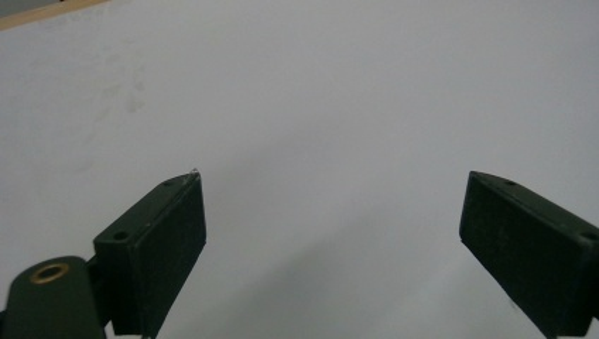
Measured from the camera, pixel (164, 78) is 9 inches away.
The distance from the camera to pixel (147, 144) is 8 inches.
Measured from the camera, pixel (206, 295) is 5 inches away.
The camera's distance to pixel (125, 40) comes out to 11 inches.
